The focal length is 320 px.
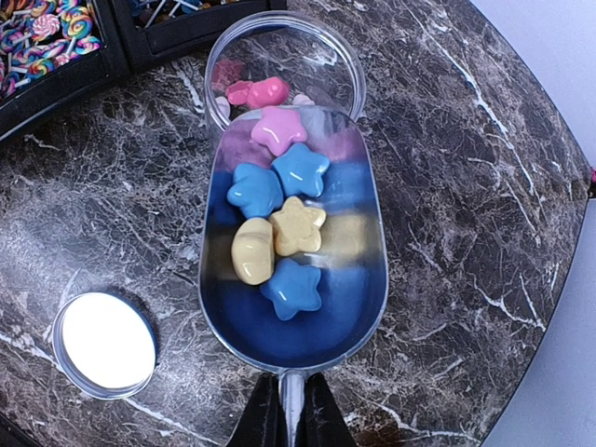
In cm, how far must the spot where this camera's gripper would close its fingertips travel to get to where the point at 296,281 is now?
3.4

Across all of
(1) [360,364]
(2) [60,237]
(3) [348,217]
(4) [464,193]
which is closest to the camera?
(3) [348,217]

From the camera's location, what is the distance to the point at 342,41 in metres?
0.158

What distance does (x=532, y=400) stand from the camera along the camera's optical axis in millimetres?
321

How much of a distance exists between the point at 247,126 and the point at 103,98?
17.5 centimetres

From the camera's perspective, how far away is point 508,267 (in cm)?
30.4

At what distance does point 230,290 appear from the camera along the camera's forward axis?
0.097 m

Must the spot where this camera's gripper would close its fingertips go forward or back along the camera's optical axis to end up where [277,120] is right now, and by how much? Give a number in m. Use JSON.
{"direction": "forward", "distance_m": 0.027}

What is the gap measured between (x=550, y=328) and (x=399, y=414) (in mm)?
273

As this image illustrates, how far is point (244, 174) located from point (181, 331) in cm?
16.4

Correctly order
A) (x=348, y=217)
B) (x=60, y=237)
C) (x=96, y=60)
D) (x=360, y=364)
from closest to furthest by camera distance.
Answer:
(x=348, y=217)
(x=96, y=60)
(x=60, y=237)
(x=360, y=364)

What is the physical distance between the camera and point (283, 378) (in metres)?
0.079

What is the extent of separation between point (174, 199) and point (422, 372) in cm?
27.5

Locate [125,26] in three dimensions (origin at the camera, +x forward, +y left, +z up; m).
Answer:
(0.150, 0.099, 0.119)

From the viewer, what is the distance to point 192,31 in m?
0.178

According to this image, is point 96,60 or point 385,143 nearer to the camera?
point 96,60

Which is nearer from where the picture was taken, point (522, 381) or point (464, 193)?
point (464, 193)

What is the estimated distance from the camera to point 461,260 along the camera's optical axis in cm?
28.6

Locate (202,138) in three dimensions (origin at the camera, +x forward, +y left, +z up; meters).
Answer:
(0.232, 0.066, 0.065)

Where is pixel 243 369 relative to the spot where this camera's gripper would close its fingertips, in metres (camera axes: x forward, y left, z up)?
(0.140, 0.037, -0.063)

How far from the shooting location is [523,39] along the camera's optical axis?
31.6 centimetres

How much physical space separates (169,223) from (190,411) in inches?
6.03

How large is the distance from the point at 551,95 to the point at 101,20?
1.837ft

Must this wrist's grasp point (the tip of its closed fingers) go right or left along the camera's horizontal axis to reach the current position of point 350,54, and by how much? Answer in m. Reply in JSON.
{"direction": "right", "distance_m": 0.034}

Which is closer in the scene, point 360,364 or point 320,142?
point 320,142

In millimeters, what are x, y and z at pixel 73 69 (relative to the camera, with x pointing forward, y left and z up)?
(150, 134, 96)

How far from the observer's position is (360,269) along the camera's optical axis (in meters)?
0.102
